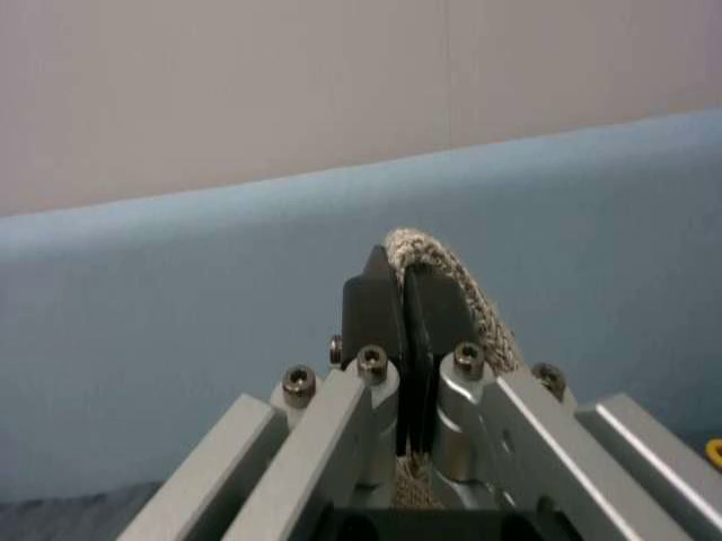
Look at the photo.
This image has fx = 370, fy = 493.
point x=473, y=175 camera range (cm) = 54.4
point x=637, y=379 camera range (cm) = 59.0
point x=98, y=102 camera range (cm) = 64.1
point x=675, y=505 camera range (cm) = 6.1
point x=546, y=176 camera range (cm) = 53.2
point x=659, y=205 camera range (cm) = 53.2
